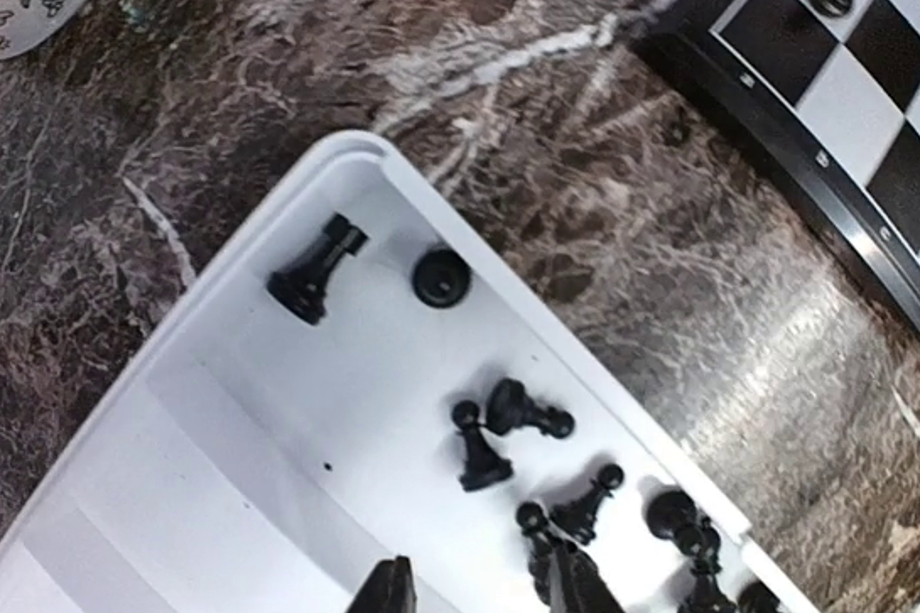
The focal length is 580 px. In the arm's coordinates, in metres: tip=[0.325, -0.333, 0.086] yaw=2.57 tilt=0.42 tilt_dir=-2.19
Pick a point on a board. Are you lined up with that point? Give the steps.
Board: pixel (878, 110)
Where the gripper would land: (476, 475)
Offset right in the picture ~ 0.125 m
Offset up in the picture ~ 0.102 m
Picture right, in the arm's axes = (cos(yaw), sin(yaw)) = (cos(2.57), sin(2.57)) = (-0.841, 0.541)
Picture up, in the arm's axes = (-sin(yaw), cos(yaw)) = (-0.541, -0.841)
Move = offset right * picture right + offset up * picture up = 0.125 * (-0.841, 0.541) + 0.102 * (-0.541, -0.841) = (-0.160, -0.018) m
Target = tip + move = (0.325, -0.333) + (-0.160, -0.018) = (0.165, -0.351) m
Length of the move = sqrt((-0.160)**2 + (-0.018)**2) = 0.161 m
Lined up (within 0.02 m)? 0.161 >= 0.02, so no
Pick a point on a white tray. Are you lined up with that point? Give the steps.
White tray: pixel (267, 453)
Where the gripper would land: (476, 475)
Offset right in the picture ~ -0.062 m
Offset up in the picture ~ 0.002 m
Picture right, in the arm's axes = (cos(yaw), sin(yaw)) = (cos(2.57), sin(2.57)) = (-0.841, 0.541)
Picture up, in the arm's axes = (-sin(yaw), cos(yaw)) = (-0.541, -0.841)
Move = offset right * picture right + offset up * picture up = -0.062 * (-0.841, 0.541) + 0.002 * (-0.541, -0.841) = (0.051, -0.035) m
Target = tip + move = (0.325, -0.333) + (0.051, -0.035) = (0.376, -0.368) m
Length of the move = sqrt(0.051**2 + (-0.035)**2) = 0.062 m
Lined up (within 0.02 m)? 0.062 >= 0.02, so no
